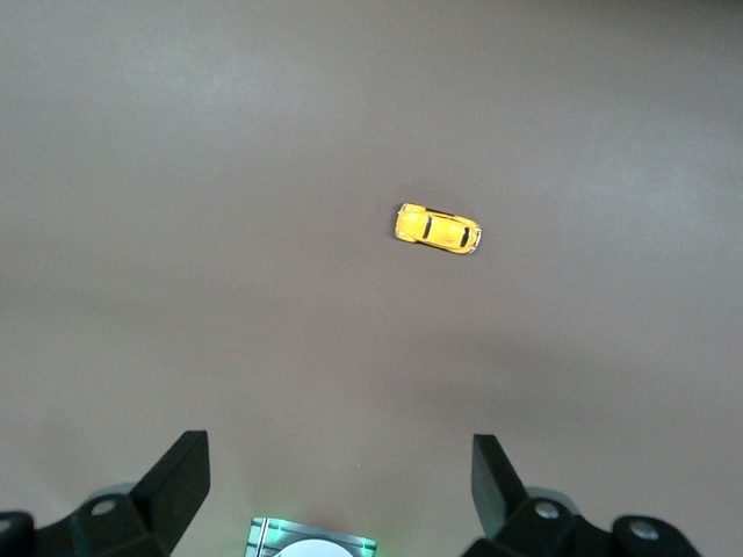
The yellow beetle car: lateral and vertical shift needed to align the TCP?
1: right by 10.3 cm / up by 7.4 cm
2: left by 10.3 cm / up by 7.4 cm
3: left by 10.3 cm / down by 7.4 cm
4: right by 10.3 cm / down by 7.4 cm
1
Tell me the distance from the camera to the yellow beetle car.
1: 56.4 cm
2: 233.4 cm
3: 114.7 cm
1
